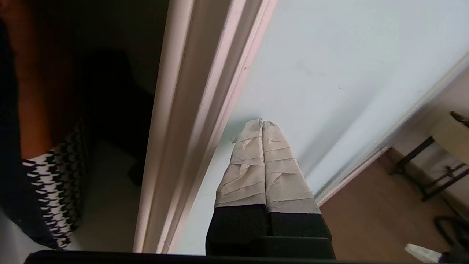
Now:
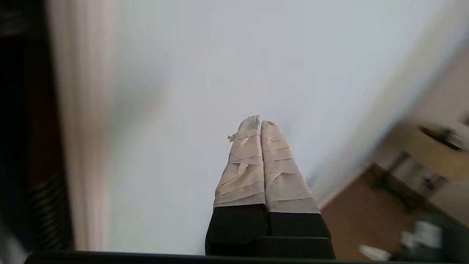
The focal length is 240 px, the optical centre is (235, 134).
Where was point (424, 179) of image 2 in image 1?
[446, 168]
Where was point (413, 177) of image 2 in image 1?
[434, 164]
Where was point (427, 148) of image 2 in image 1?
[458, 135]
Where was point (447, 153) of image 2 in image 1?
out of view
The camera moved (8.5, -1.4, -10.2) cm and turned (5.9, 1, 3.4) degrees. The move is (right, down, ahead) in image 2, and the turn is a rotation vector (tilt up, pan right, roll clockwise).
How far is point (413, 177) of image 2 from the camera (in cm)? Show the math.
In image 1: (434, 164)
Lens distortion: small
Without the rotation = (434, 164) rotated by (-5.9, -1, -3.4) degrees = (432, 177)
Parallax in x = 432 - 413 = 19 px
Pixels from centre = 432 - 235 = 197 px
Depth = (focal length * move right - pixels from centre * move ahead) / parallax = (240 * 8.5 - 197 * (-10.2)) / 19 = (2040 - (-2009.4)) / 19 = 4049.4 / 19 = 213.1 cm
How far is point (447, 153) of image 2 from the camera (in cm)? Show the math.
In image 1: out of view, so can't triangulate
Depth ~ 171.5 cm
